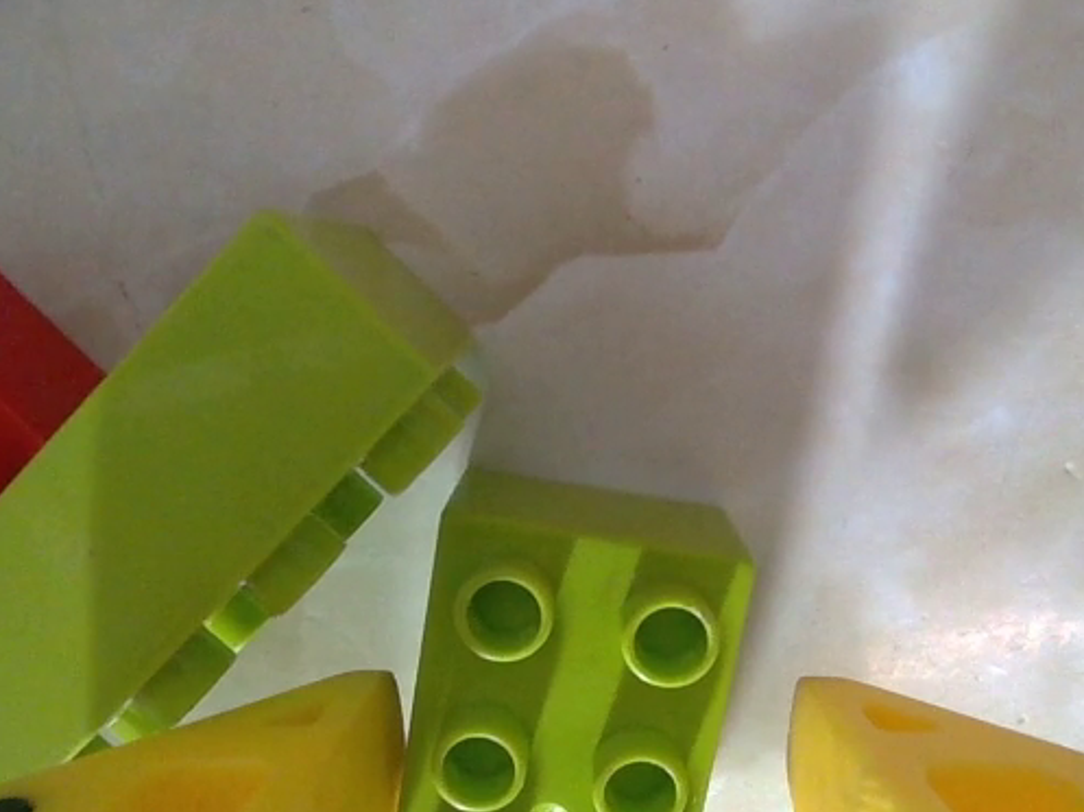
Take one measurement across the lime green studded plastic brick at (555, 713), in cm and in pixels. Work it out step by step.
Physical size ≈ 3.2 cm
Edge pixels: (417, 692), (717, 738)
Size in pixels = √((717 − 417)² + (738 − 692)²) = 304 px
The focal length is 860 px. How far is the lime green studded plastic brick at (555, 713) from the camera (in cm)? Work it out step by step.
Distance = focal length × physical size / size in pixels = 860 × 3.2 / 304 = 9.1 cm
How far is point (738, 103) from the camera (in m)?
0.10
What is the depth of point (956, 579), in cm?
10.5
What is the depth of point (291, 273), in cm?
7.1
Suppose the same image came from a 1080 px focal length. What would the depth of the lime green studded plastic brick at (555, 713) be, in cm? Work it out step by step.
Distance = focal length × physical size / size in pixels = 1080 × 3.2 / 304 = 11.4 cm
